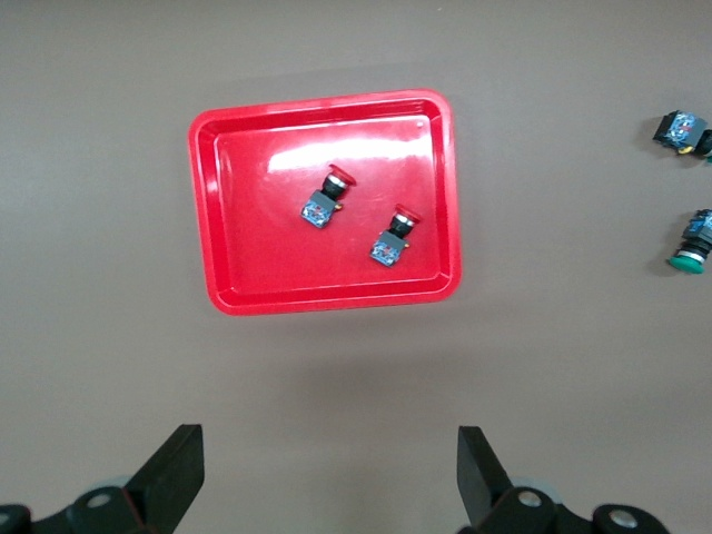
What's the distance from my viewpoint to the red tray at (268, 245)? -> approx. 58.3 cm
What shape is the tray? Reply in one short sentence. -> The tray is a rectangle with rounded corners.
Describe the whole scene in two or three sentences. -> A shiny red tray sits on a plain grey surface with two small red-capped parts inside it, which look like push-button switches. Two similar parts lie outside the tray near the right edge, at least one with a green cap. The black fingers of a gripper reach in from the bottom corners.
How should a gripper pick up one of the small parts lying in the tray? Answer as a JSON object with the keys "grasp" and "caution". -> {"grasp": "Close the fingers gently across the sides of the part's narrow body", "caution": "Avoid bumping the other part nearby or scraping the tray floor"}
